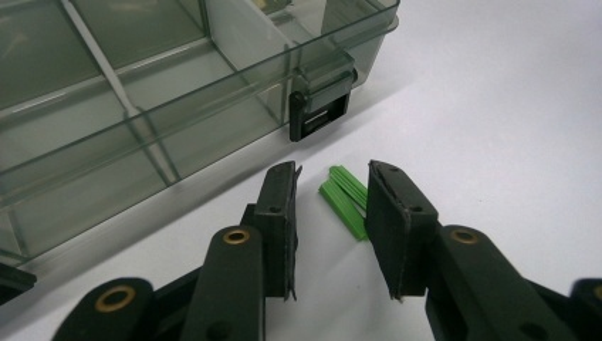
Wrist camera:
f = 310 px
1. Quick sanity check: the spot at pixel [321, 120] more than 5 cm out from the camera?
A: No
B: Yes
B: Yes
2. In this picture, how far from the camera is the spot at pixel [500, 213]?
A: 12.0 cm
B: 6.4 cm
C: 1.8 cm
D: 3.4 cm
A: 12.0 cm
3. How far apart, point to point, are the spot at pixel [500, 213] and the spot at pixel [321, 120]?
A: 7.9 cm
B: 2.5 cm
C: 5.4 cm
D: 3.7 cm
A: 7.9 cm
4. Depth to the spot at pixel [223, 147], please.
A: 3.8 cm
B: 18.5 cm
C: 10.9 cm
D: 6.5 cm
C: 10.9 cm
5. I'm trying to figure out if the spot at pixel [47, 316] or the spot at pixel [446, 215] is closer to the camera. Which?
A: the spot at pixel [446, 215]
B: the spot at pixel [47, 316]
B: the spot at pixel [47, 316]
